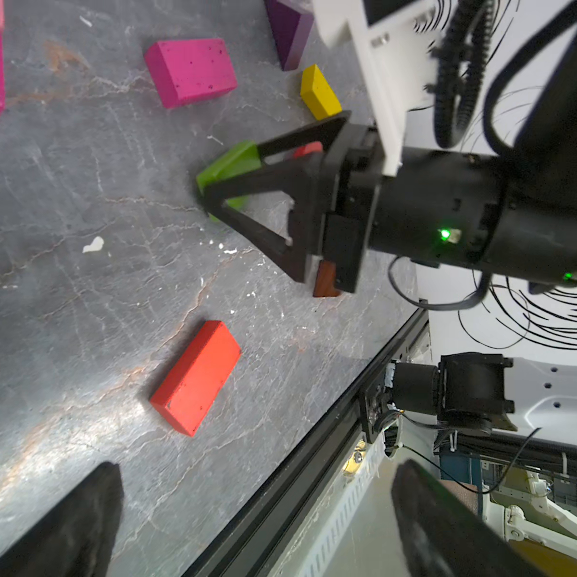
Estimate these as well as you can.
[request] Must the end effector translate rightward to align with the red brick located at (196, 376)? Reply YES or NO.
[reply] NO
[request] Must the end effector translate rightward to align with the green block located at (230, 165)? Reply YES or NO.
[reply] NO
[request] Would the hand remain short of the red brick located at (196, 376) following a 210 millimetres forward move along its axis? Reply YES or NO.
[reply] NO
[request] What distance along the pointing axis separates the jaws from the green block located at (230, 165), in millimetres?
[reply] about 165 millimetres
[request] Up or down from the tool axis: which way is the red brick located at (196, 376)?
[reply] down
